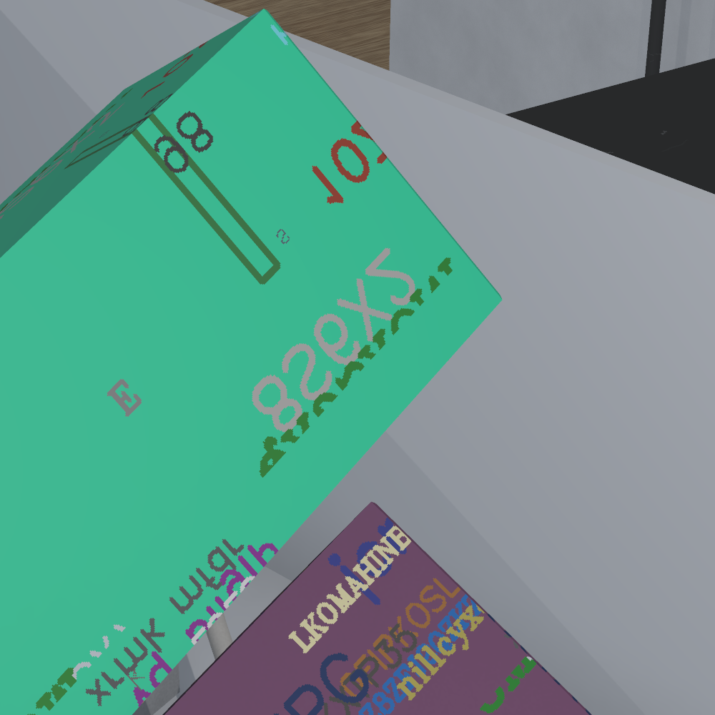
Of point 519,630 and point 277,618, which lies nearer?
point 277,618

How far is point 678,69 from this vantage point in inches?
36.19

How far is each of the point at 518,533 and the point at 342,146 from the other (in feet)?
0.54

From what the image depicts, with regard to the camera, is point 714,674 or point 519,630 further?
point 519,630

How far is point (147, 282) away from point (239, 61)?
4.7cm

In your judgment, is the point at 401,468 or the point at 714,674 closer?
the point at 714,674

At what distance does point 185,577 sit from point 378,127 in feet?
0.55

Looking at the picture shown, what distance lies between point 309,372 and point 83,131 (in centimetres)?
8.7

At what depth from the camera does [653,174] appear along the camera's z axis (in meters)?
0.49

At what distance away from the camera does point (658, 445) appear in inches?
20.43

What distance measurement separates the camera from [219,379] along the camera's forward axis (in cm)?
41.2

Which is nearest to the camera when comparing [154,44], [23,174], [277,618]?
[277,618]

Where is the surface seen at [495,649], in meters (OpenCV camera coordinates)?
(0.026, 0.055, 0.419)

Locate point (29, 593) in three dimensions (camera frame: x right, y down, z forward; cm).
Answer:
(-5.7, 4.1, 38.9)

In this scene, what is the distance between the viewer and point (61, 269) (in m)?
0.40

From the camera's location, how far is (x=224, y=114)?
41.9 cm

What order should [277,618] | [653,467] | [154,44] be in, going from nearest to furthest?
[277,618] < [653,467] < [154,44]

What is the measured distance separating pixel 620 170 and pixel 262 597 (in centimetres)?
19.4

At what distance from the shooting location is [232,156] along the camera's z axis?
41.9cm

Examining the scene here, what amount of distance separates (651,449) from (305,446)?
0.422 feet

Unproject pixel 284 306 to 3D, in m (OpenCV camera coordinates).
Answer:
(-0.014, -0.010, 0.420)

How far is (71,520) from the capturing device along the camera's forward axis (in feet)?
1.29

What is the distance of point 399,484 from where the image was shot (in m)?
0.59
